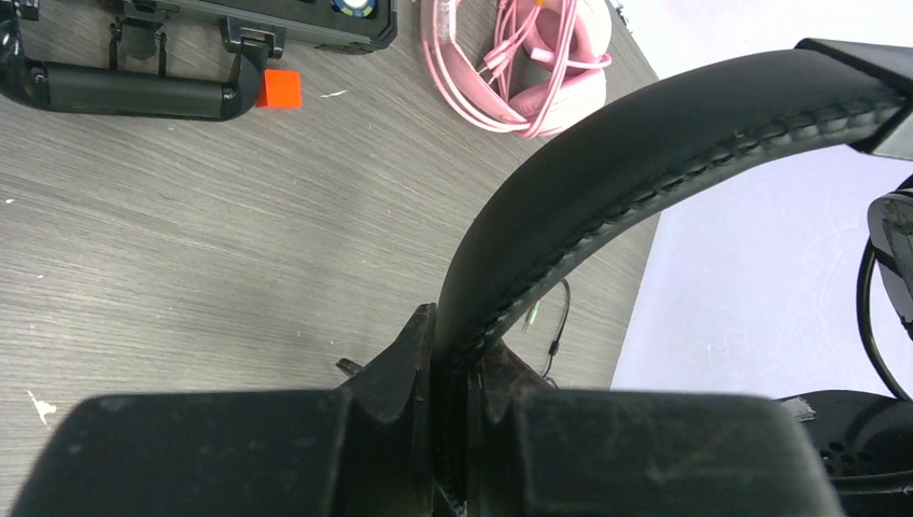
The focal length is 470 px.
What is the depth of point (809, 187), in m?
0.749
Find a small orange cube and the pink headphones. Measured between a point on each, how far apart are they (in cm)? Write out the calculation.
Small orange cube: pixel (280, 94), depth ≈ 32.9 cm
Pink headphones: pixel (562, 32), depth ≈ 43.6 cm
Offset across the image ≈ 24.5 cm
Depth offset = 43.6 - 32.9 = 10.7 cm
Straight-line distance = sqrt(offset across the image^2 + depth offset^2) = sqrt(24.5^2 + 10.7^2) = 26.7 cm
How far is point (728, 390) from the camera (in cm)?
74.3
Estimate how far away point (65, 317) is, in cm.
28.5
